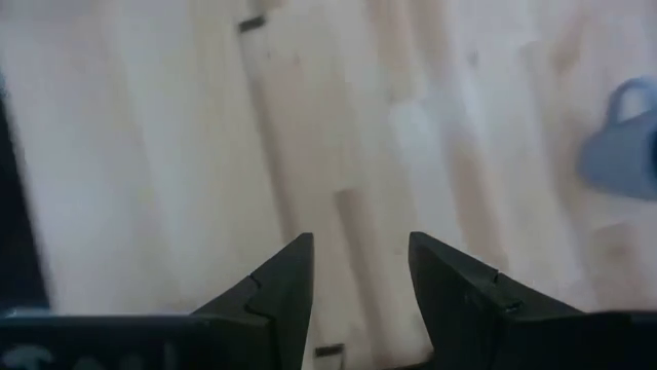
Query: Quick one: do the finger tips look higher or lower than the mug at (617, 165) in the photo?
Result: lower
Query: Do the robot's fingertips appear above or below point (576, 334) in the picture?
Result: above
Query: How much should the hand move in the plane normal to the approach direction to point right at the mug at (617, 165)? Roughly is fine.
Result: right: 26 centimetres; down: 4 centimetres
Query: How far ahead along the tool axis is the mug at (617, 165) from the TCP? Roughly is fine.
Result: about 20 centimetres
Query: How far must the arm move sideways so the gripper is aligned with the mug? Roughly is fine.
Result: right: 26 centimetres
